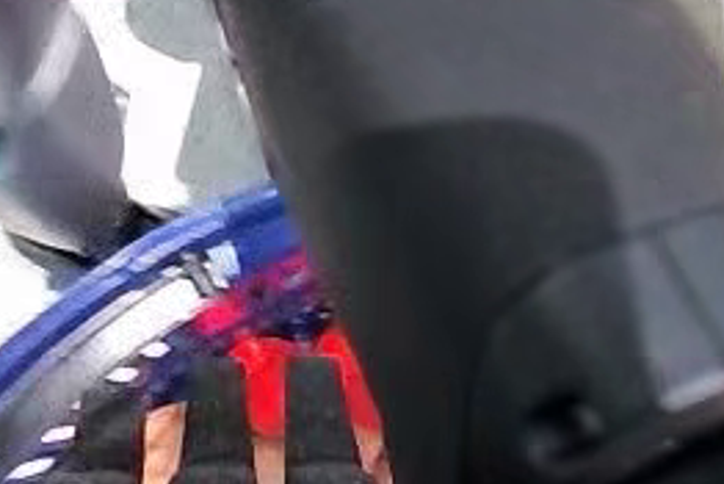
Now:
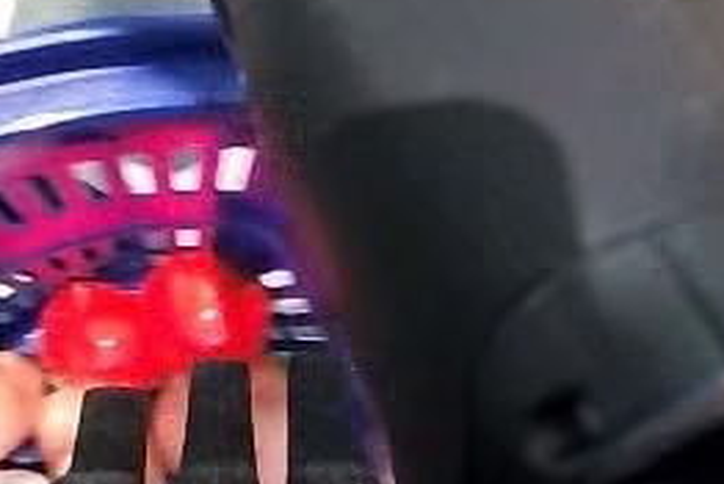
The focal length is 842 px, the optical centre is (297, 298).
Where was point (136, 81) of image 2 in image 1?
hidden
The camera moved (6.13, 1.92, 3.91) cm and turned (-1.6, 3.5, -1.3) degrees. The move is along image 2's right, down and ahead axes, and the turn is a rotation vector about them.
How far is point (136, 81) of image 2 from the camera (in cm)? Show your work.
Same point in image 1: hidden, so can't triangulate
Depth by eye ≈ 21.2 cm
